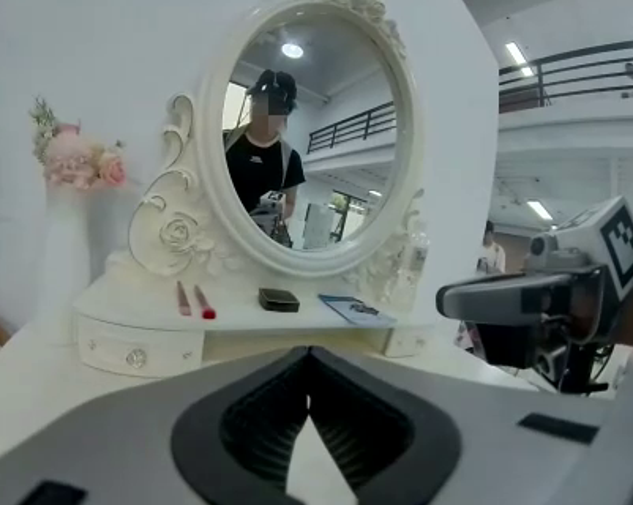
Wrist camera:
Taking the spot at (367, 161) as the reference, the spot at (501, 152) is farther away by 1.73 m.
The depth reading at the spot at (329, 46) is 0.45 m.
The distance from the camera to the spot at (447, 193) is 0.70 m.
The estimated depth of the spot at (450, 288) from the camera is 0.18 m.
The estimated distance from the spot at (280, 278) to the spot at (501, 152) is 3.18 m.
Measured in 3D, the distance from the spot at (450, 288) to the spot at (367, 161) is 0.48 m.
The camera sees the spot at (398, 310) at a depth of 0.57 m.
